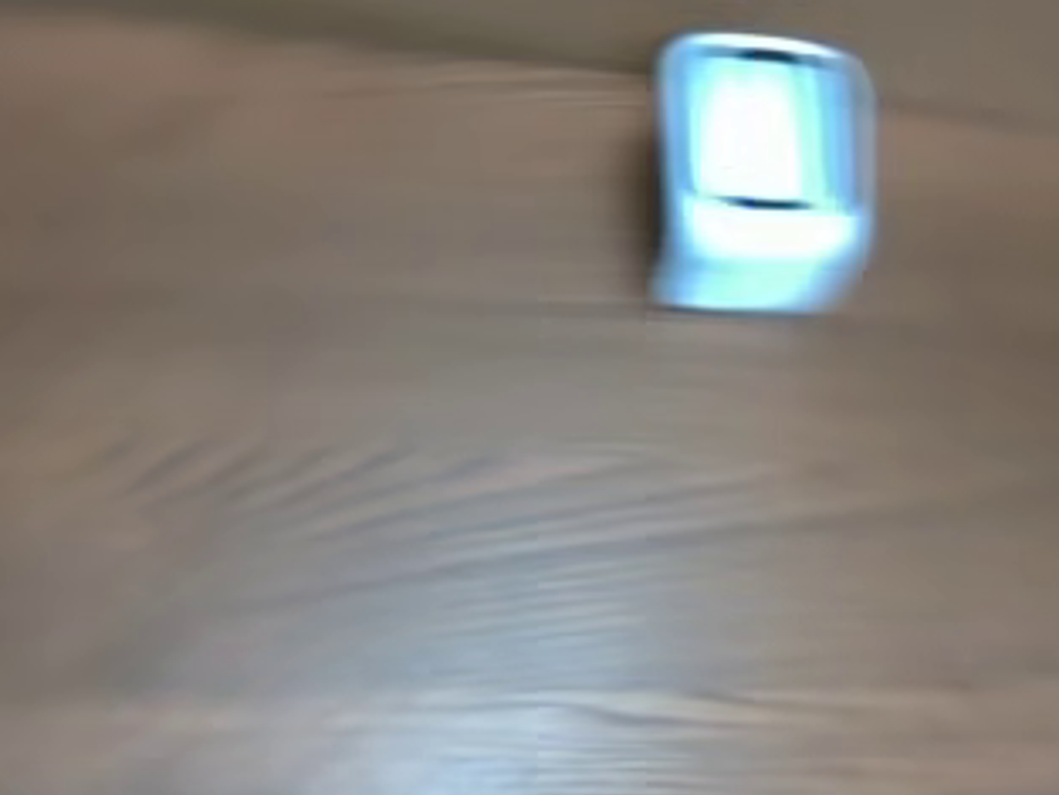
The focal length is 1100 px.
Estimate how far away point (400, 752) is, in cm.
48.6
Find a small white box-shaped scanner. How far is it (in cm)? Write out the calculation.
Pixel: (766, 99)
Opposite edges: (762, 38), (762, 309)
Span in the image = 309 - 38 = 271 px
Physical span ≈ 13.9 cm
Distance from the camera = focal length × physical span / span in the image = 1100 × 13.9 / 271 = 56.4 cm
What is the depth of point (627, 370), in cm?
58.6
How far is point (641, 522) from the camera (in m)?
0.55
